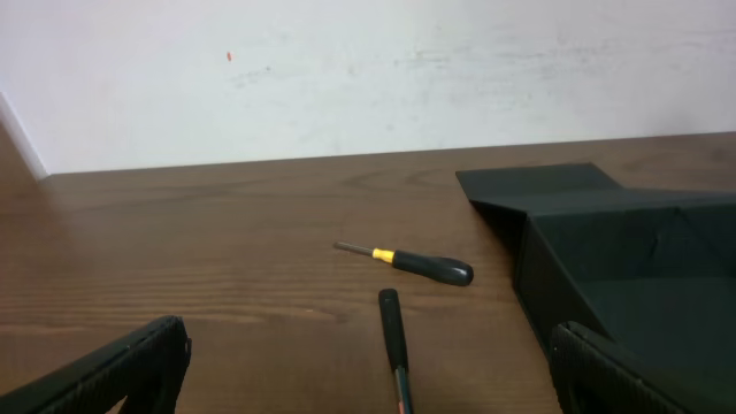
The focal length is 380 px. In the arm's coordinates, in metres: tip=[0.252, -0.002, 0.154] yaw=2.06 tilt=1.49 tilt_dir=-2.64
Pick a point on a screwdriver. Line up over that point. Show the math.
Screwdriver: at (449, 270)
Where the gripper would land: below the image
Offset right in the image ≈ 0.061 m
Offset up in the image ≈ 0.202 m
Image right, in the arm's axes = (cos(yaw), sin(yaw)) = (cos(2.06), sin(2.06)) = (-0.470, 0.883)
Image up, in the arm's axes = (-sin(yaw), cos(yaw)) = (-0.883, -0.470)
Move = offset right · image right + offset up · image up = 0.061 · (-0.470, 0.883) + 0.202 · (-0.883, -0.470) = (-0.207, -0.041) m
Target = tip + move = (0.252, -0.002) + (-0.207, -0.041) = (0.045, -0.043) m
Distance to move = √((-0.207)² + (-0.041)²) = 0.211 m
Lined up before moving (within 0.02 m)? 0.211 ≥ 0.02, so no
